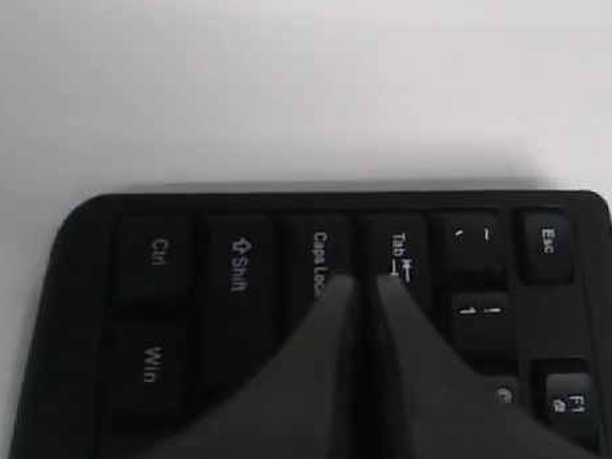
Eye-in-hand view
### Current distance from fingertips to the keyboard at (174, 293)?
It measures 5.3 cm.

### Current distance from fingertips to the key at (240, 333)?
It measures 4.0 cm.

